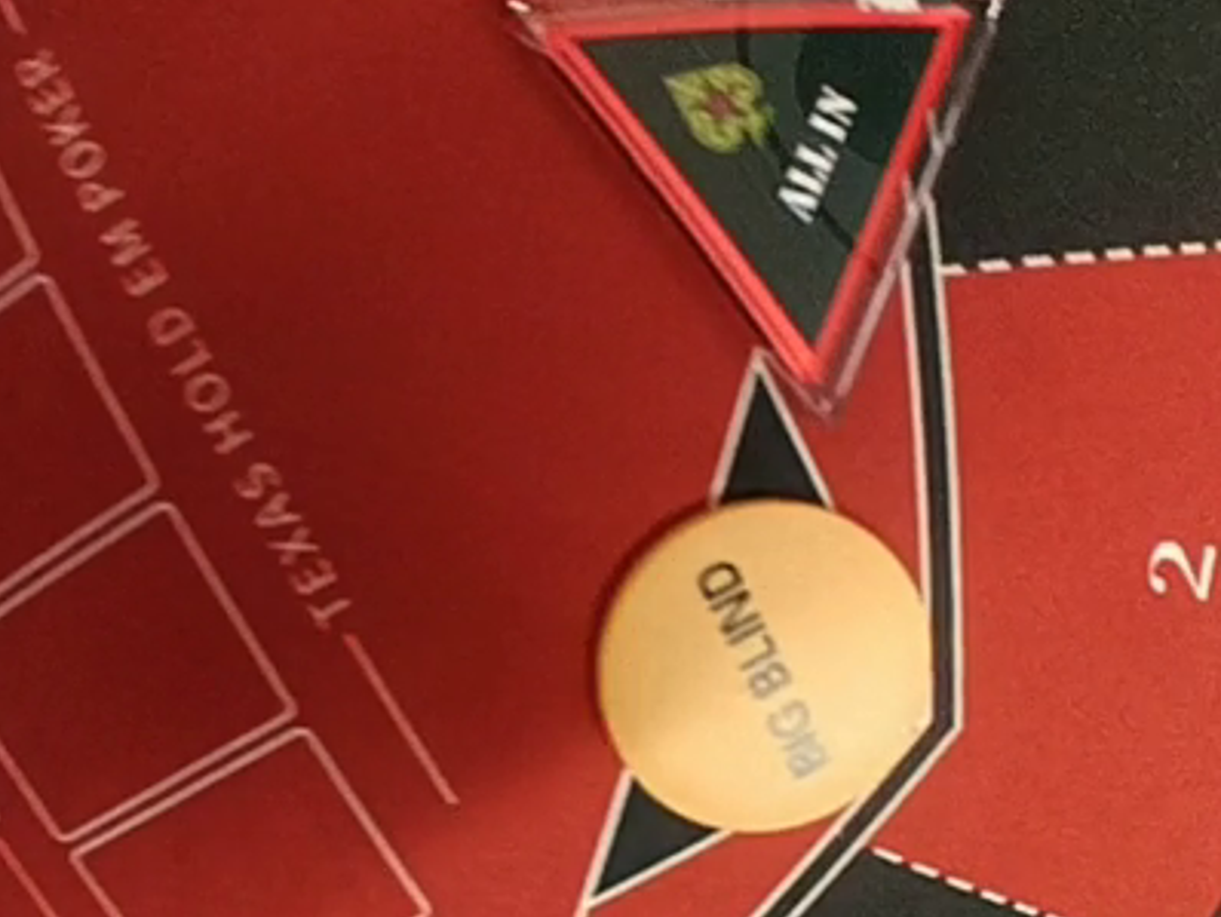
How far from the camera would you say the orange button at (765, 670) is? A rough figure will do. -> ~14 cm
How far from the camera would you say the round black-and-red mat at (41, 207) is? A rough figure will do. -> ~12 cm
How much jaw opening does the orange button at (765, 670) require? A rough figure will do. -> ~5 cm
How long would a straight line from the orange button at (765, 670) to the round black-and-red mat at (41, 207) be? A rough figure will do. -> ~12 cm
